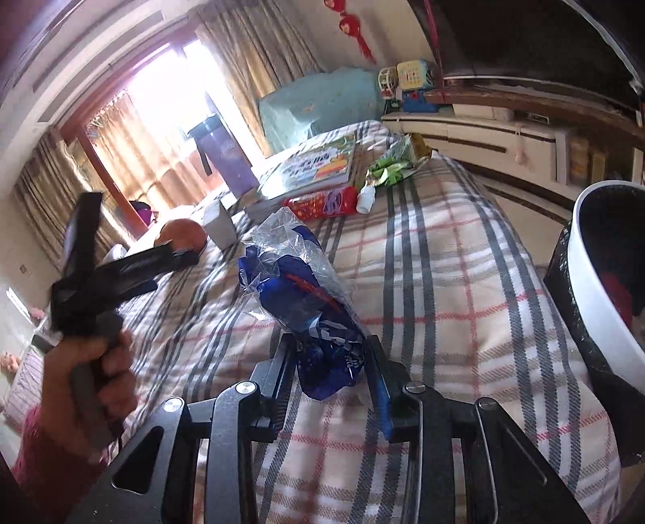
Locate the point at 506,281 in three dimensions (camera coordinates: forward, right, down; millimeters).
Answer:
(117, 104, 2)

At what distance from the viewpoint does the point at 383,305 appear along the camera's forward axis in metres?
0.151

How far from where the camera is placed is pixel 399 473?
0.083 m

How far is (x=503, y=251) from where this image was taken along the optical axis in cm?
13.0

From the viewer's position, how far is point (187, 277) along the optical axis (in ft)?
1.037

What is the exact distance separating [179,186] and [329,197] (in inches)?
146.70

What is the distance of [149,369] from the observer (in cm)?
21.3

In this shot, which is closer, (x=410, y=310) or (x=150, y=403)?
(x=410, y=310)

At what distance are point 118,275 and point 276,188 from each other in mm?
251

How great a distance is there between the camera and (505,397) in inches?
3.28

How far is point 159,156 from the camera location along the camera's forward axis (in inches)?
103.60

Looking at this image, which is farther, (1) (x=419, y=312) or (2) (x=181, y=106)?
(2) (x=181, y=106)

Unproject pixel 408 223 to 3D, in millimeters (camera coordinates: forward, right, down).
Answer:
(192, 66, -43)

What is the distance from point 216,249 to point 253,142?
2208mm

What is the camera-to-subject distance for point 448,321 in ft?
0.417

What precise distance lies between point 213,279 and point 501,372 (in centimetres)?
28.6

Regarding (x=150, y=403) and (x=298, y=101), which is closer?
(x=150, y=403)
